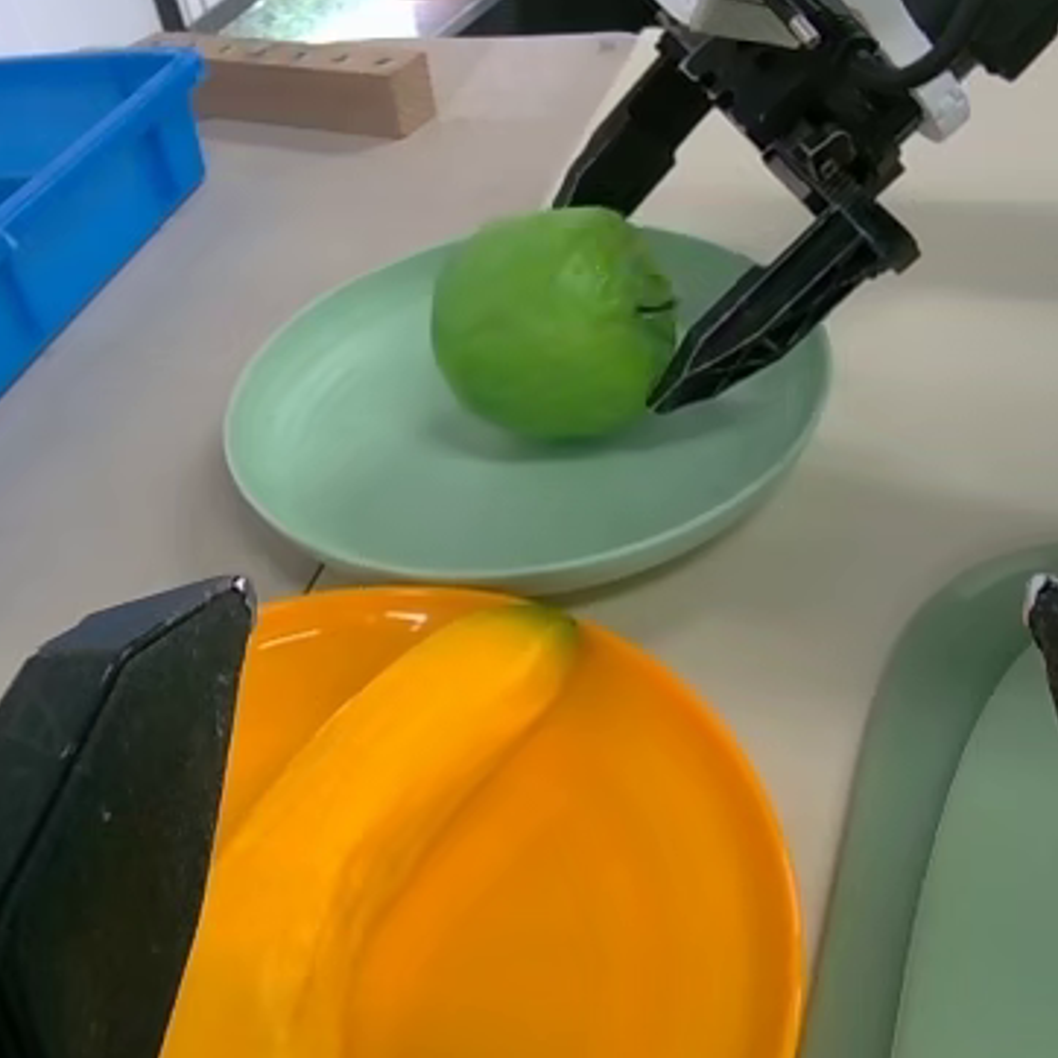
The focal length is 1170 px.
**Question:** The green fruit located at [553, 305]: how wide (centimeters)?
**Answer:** 7.1 cm

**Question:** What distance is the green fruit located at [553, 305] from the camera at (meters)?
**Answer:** 0.324 m

